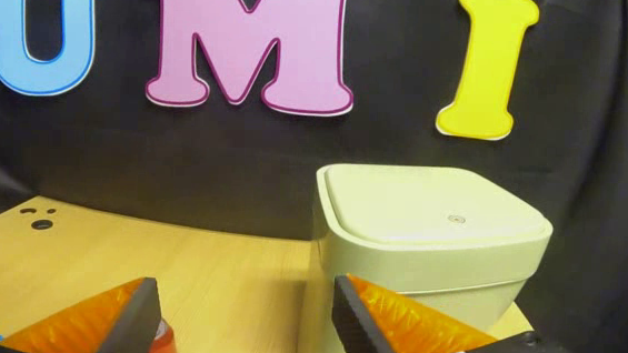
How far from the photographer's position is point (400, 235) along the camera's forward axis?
250 millimetres

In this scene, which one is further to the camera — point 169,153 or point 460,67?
point 169,153

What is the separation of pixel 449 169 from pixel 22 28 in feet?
2.602

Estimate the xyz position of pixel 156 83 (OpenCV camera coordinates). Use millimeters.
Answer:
(-276, -184, 567)

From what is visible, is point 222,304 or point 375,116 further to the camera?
point 375,116

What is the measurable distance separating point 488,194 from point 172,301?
0.491 meters

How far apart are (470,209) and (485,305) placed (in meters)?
0.103

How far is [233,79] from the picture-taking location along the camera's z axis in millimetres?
566

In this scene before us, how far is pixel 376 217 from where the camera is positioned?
27.6cm

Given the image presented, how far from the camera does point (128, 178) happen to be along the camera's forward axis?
710 millimetres

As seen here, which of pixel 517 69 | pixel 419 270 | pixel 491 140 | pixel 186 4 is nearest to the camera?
pixel 419 270

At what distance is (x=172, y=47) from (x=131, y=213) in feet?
1.608

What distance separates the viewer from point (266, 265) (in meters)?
0.674

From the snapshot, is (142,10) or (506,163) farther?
(506,163)

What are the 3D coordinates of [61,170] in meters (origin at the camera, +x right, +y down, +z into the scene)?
(-0.607, 0.001, 0.716)

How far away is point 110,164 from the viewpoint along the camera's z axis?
688 millimetres

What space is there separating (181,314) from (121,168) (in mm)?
395

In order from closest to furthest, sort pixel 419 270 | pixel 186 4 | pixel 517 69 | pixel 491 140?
pixel 419 270 → pixel 186 4 → pixel 517 69 → pixel 491 140

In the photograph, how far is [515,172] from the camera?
25.81 inches

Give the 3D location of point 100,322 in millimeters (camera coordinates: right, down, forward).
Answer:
(-69, 60, 98)

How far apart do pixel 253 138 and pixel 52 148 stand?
484 millimetres

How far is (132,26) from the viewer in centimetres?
51.1

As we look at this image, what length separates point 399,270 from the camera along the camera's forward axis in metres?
0.248
